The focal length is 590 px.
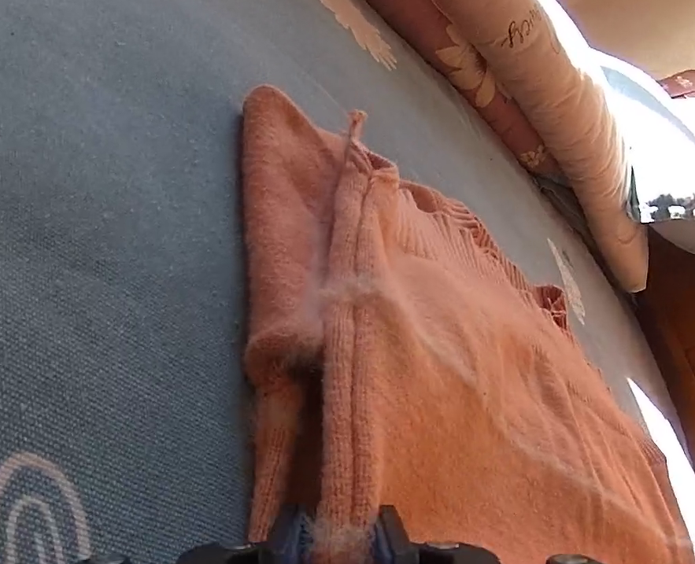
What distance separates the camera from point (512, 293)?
0.401m

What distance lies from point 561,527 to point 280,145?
23.3 centimetres

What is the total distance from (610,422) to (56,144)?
423 mm

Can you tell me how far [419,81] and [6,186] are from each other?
58.4 centimetres

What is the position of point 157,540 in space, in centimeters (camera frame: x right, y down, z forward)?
(-4.6, 6.0, 12.5)

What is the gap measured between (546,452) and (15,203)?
0.271 meters

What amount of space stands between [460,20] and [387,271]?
65.9 centimetres

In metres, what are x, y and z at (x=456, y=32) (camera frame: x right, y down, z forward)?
(0.154, -0.363, 0.783)

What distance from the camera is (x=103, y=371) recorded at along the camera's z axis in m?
0.140

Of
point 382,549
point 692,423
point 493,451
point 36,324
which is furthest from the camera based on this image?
point 692,423

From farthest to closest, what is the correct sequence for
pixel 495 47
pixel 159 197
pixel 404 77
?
pixel 495 47, pixel 404 77, pixel 159 197

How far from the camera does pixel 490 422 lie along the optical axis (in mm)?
248

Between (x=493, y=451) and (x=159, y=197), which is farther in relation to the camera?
(x=493, y=451)

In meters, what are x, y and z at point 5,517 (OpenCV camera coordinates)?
(-0.072, 0.046, 0.099)

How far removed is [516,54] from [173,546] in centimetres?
80.6

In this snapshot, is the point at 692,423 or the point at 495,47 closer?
the point at 495,47

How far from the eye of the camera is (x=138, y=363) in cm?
15.1

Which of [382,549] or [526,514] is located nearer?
[382,549]

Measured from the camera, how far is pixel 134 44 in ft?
0.774

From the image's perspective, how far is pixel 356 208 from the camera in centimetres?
24.3

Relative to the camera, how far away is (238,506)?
150 mm

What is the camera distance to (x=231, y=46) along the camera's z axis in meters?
0.308

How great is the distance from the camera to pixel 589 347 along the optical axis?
1.964 feet
